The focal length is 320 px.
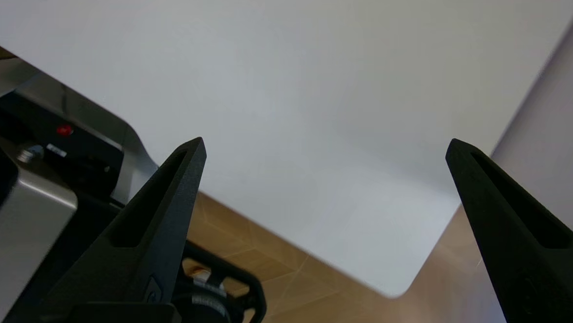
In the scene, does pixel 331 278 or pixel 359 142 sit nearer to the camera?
pixel 359 142

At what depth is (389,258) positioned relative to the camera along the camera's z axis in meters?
0.48

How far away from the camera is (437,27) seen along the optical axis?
1.528ft

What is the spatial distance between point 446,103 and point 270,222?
1.076ft

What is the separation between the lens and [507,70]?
18.77 inches

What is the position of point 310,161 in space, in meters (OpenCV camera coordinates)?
(0.033, -0.001, 0.433)

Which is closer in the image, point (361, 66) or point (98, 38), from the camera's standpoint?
point (98, 38)

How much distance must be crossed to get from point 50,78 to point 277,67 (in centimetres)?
25.2

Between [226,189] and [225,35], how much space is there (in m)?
0.19

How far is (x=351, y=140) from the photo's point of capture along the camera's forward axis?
1.464ft

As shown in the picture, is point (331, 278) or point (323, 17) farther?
point (331, 278)

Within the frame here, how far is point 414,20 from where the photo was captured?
1.490ft

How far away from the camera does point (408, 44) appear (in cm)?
45.6

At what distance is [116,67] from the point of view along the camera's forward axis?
0.36m

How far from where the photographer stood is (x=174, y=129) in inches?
15.03

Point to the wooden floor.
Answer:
(286, 274)

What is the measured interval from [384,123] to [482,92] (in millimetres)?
179

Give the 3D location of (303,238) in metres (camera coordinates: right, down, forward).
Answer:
(0.025, 0.108, 0.441)
